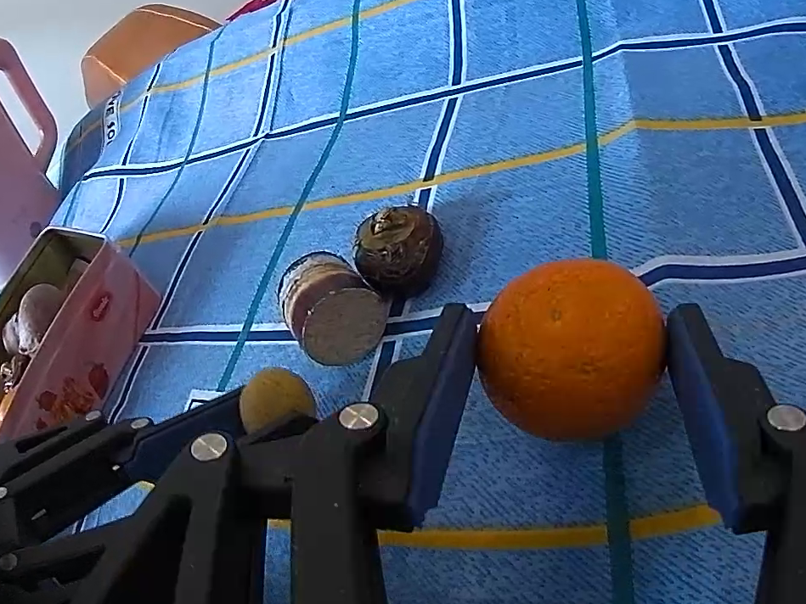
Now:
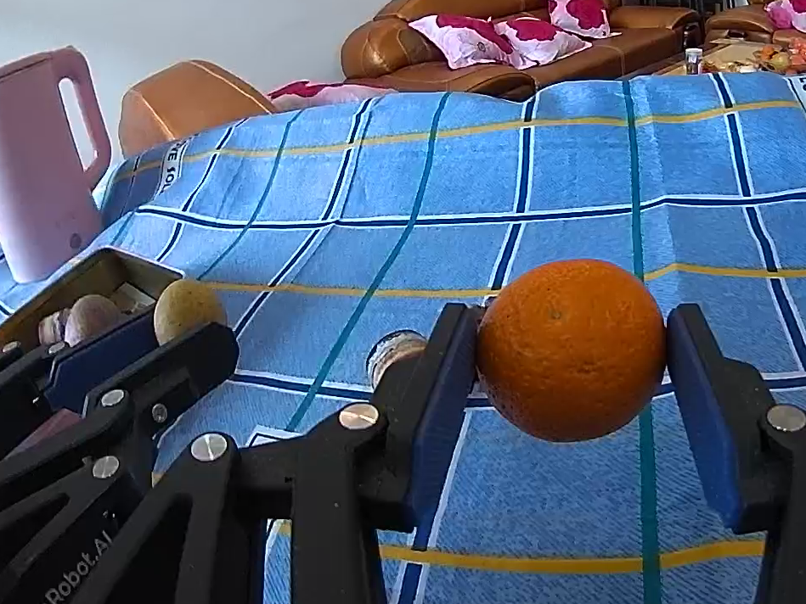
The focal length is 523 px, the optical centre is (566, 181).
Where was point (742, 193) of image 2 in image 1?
[712, 30]
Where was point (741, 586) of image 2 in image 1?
[731, 567]
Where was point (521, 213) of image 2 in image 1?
[458, 85]
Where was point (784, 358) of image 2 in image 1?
[779, 232]
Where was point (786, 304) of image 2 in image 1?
[775, 161]
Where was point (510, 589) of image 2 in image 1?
[453, 570]
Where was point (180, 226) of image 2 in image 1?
[123, 181]
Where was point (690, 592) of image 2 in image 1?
[669, 573]
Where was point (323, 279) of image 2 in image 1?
[252, 204]
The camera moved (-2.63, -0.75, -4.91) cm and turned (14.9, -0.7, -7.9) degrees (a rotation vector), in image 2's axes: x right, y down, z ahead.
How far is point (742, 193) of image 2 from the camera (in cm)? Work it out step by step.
In image 1: (712, 30)
Lens distortion: too large to triangulate
Depth ≈ 34.1 cm
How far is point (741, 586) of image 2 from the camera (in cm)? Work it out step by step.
In image 1: (731, 567)
Lens distortion: too large to triangulate
Depth ≈ 11.6 cm
